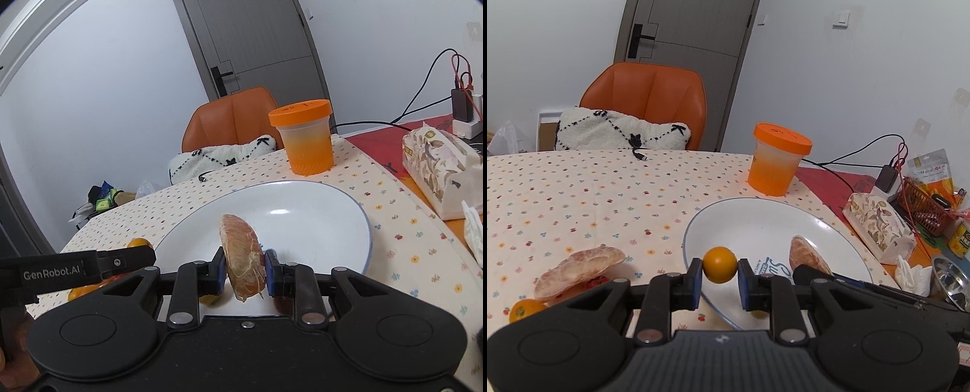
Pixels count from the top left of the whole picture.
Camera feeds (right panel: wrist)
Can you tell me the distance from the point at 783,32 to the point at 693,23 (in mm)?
573

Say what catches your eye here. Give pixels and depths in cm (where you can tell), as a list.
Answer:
- flower-print tablecloth (560, 197): 26.5 cm
- small round orange (719, 265): 14.3 cm
- steel bowl (953, 284)
- red fruit (595, 281)
- tissue pack (879, 225): 32.4 cm
- small orange fruit (522, 310)

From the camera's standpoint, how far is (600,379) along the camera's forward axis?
3.7cm

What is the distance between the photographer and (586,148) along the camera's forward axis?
65.9 cm

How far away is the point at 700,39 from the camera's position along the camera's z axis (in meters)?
1.36

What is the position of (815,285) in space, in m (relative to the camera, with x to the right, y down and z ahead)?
(0.037, 0.038, 0.094)

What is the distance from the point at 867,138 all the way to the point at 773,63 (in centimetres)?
77.2

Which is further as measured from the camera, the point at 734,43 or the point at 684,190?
the point at 734,43

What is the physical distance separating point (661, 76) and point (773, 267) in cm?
80.4

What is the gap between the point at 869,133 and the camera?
2.651ft

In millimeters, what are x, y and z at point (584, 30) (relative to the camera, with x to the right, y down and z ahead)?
(-851, -1010, 1024)

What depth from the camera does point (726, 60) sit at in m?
1.52

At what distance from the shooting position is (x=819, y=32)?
3.082 feet

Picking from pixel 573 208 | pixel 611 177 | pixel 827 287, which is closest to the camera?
pixel 827 287

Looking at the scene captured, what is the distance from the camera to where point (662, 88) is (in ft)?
2.61

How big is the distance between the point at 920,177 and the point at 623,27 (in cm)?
164.0

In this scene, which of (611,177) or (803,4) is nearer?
(611,177)

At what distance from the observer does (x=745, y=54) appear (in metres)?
1.52
